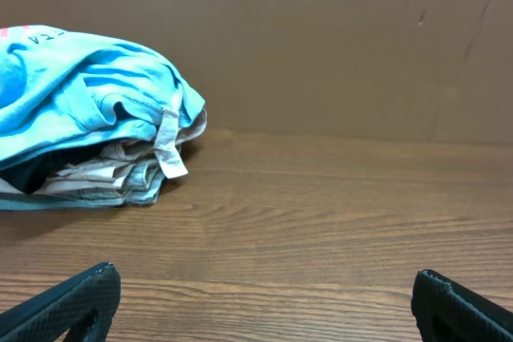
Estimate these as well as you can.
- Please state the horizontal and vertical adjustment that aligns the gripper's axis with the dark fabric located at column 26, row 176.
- left: 230 mm, then down: 59 mm
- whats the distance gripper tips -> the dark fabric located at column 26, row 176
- 301 mm
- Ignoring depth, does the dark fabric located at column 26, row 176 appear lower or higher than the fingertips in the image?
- higher
